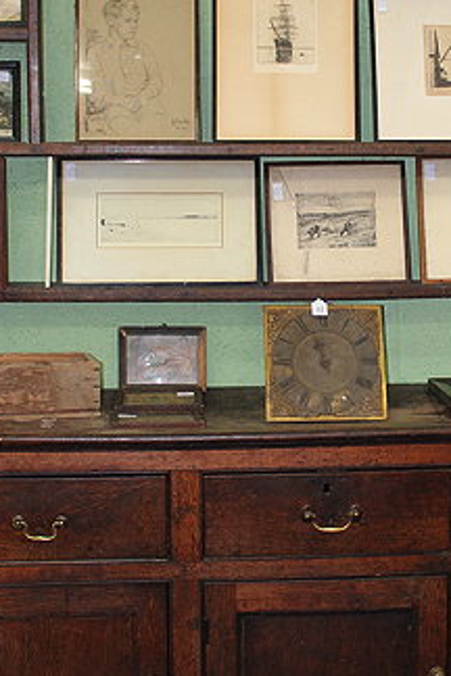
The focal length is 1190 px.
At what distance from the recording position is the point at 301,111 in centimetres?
289

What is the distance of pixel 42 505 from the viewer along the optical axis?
2.62 metres

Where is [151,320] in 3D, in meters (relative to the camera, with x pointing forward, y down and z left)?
(3.04, -0.05, 0.19)

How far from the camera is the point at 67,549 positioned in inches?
104

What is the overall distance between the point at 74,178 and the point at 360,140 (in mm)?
708

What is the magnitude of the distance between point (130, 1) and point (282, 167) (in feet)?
1.79

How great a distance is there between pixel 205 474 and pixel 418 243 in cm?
83

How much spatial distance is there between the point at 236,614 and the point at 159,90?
4.08ft

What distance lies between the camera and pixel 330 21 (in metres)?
2.89

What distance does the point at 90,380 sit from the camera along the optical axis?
2734 mm

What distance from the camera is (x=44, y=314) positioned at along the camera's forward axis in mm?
3030

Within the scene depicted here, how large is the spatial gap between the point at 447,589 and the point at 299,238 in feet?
2.98

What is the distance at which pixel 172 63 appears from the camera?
2.87 metres

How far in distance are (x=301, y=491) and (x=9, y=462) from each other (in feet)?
2.10

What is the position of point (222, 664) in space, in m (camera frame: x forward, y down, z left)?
(2.68, 0.73, 0.01)

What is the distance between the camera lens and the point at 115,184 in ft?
9.61

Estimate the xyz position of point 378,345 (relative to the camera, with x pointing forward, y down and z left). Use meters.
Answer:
(2.77, 0.02, -0.36)

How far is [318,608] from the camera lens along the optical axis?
105 inches
